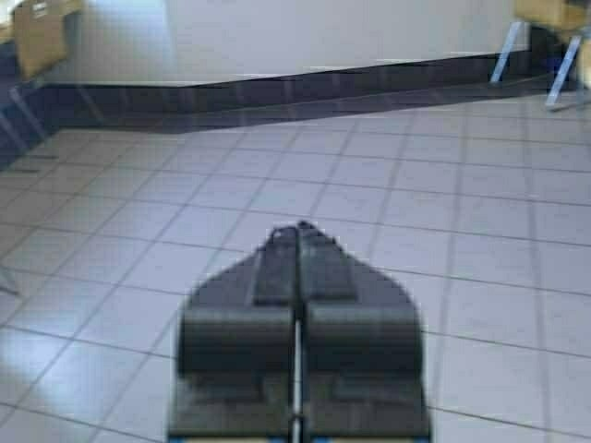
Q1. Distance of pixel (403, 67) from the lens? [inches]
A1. 120.0 inches

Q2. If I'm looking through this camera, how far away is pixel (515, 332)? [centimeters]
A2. 158.0 centimeters

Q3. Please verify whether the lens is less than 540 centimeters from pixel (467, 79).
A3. yes

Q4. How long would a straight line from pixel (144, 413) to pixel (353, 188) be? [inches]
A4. 46.1 inches

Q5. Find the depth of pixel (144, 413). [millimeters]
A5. 1425 millimeters

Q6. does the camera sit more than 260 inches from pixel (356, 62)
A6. no

